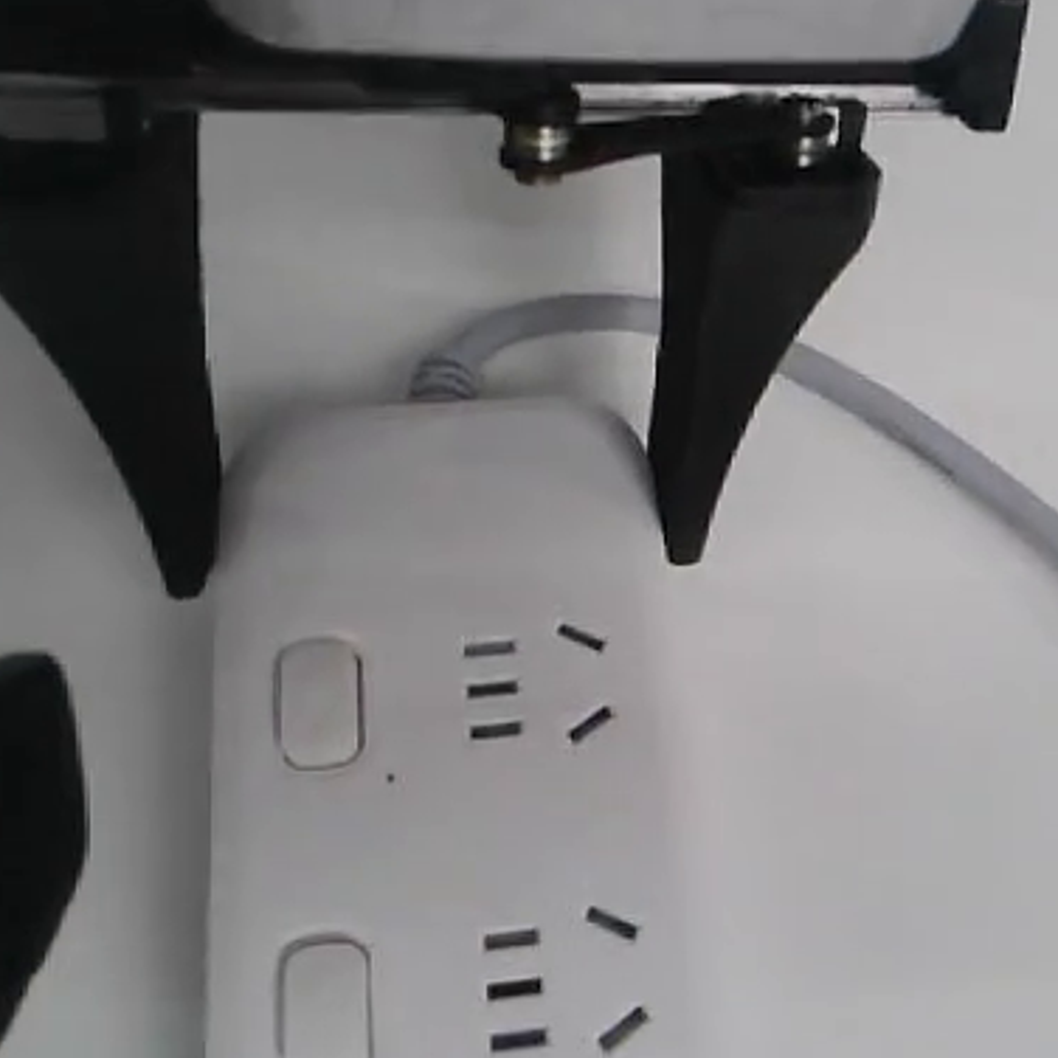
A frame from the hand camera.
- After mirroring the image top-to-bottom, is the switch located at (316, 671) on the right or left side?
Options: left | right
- left
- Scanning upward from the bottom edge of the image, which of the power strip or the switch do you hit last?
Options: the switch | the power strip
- the switch
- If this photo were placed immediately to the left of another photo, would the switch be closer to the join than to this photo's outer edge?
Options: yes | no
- no
